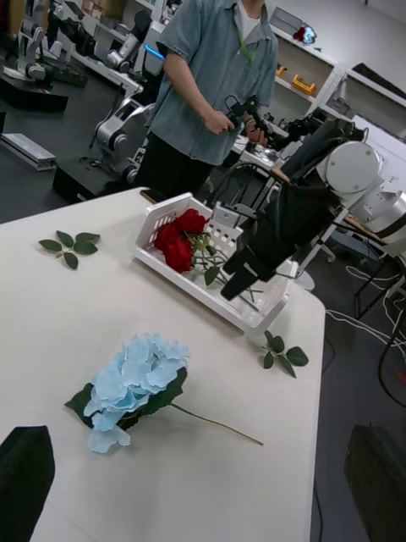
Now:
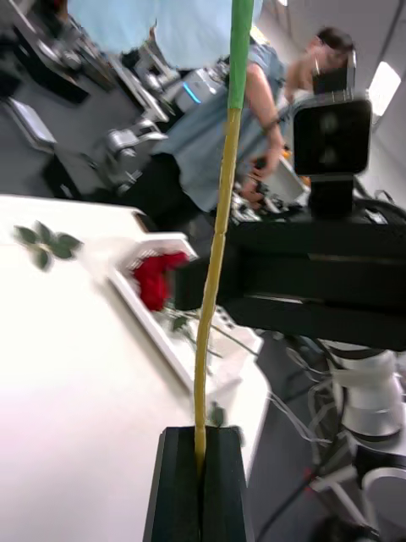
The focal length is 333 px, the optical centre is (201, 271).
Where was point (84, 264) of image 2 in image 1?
[108, 252]
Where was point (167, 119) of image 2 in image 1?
[142, 89]
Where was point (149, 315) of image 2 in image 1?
[180, 276]
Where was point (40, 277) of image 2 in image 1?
[74, 276]
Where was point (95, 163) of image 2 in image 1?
[96, 161]
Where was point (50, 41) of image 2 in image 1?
[13, 63]
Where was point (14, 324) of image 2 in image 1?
[65, 320]
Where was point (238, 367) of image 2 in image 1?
[280, 293]
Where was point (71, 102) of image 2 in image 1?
[55, 113]
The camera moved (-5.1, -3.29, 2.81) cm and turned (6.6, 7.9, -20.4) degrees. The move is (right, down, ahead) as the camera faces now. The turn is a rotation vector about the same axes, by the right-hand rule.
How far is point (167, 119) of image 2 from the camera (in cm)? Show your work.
Same point in image 1: (142, 89)
Lens distortion: small
Corrected for the turn = (142, 89) rotated by (-6.6, -7.9, 20.4) degrees = (158, 116)
Disparity in x = 158 - 167 = -9 px, too small to triangulate
Depth by eye ≈ 214.1 cm
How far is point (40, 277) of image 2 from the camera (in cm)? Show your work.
Same point in image 1: (74, 276)
Lens distortion: small
Corrected for the turn = (74, 276) rotated by (-6.6, -7.9, 20.4) degrees = (19, 259)
Disparity in x = 19 - 40 = -21 px
Pixels from centre = 19 - 201 = -182 px
Depth = (focal length × move right - pixels from centre × move ahead) / disparity = (333 × (-5.1) - (-182) × 2.81) / (-21) = (-1698.3 - (-511.42)) / (-21) = -1186.88 / (-21) = 56.5 cm
